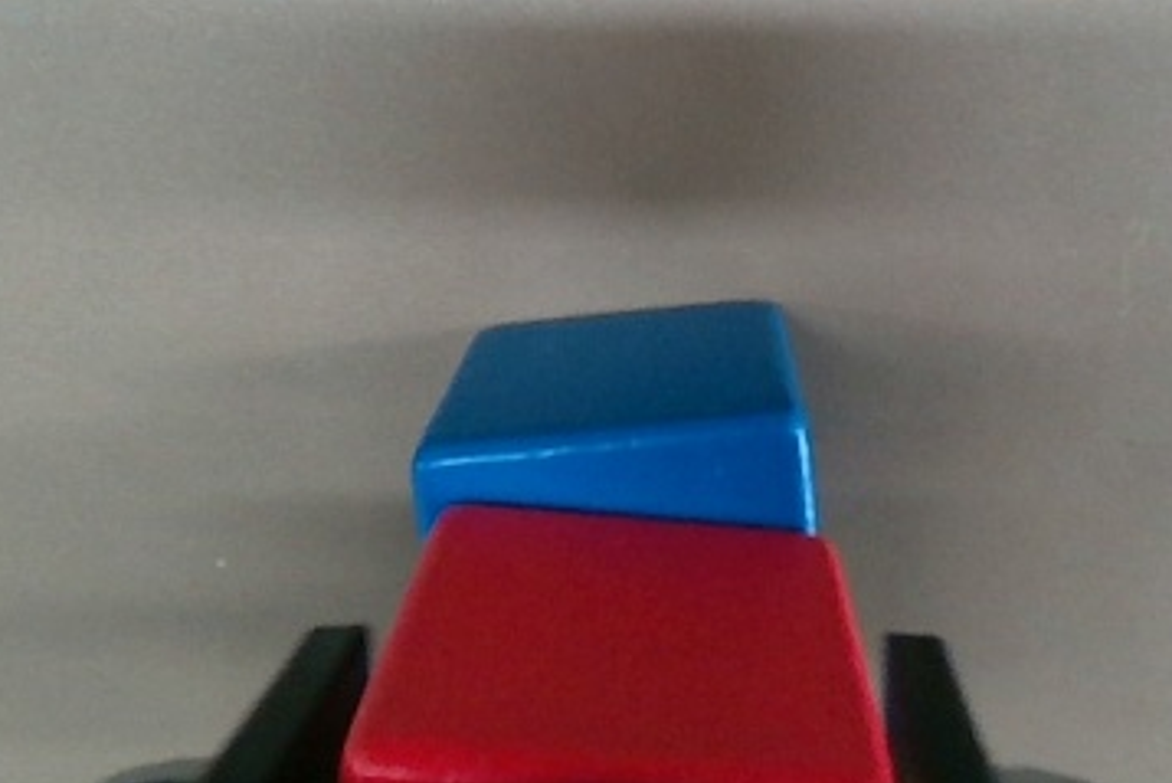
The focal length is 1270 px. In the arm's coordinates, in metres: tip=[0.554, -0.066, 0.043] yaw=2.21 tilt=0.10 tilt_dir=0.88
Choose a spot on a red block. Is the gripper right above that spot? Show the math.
Red block: at (613, 738)
Where the gripper would land: (635, 692)
Gap right in the image ≈ 0.000 m
Gap up in the image ≈ 0.021 m, after correcting for the viewing angle (in raw pixels, the point is below the landing spot)
Image right, in the arm's axes = (cos(yaw), sin(yaw)) = (cos(2.21), sin(2.21)) = (-0.597, 0.803)
Image up, in the arm's axes = (-sin(yaw), cos(yaw)) = (-0.803, -0.597)
Move = gap right × image right + gap up × image up = 0.000 × (-0.597, 0.803) + 0.021 × (-0.803, -0.597) = (-0.017, -0.013) m
Goal = tip + move = (0.554, -0.066) + (-0.017, -0.013) = (0.537, -0.079) m
Length of the move = √((-0.017)² + (-0.013)²) = 0.021 m
Lined up (within 0.02 m)? 0.021 ≥ 0.02, so no
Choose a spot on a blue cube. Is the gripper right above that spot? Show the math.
Blue cube: at (630, 427)
Where the gripper would land: (635, 692)
Gap right in the image ≈ 0.000 m
Gap up in the image ≈ 0.035 m
Image right, in the arm's axes = (cos(yaw), sin(yaw)) = (cos(2.21), sin(2.21)) = (-0.597, 0.803)
Image up, in the arm's axes = (-sin(yaw), cos(yaw)) = (-0.803, -0.597)
Move = gap right × image right + gap up × image up = 0.000 × (-0.597, 0.803) + 0.035 × (-0.803, -0.597) = (-0.028, -0.021) m
Goal = tip + move = (0.554, -0.066) + (-0.028, -0.021) = (0.526, -0.087) m
Length of the move = √((-0.028)² + (-0.021)²) = 0.035 m
Lined up (within 0.02 m)? 0.035 ≥ 0.02, so no
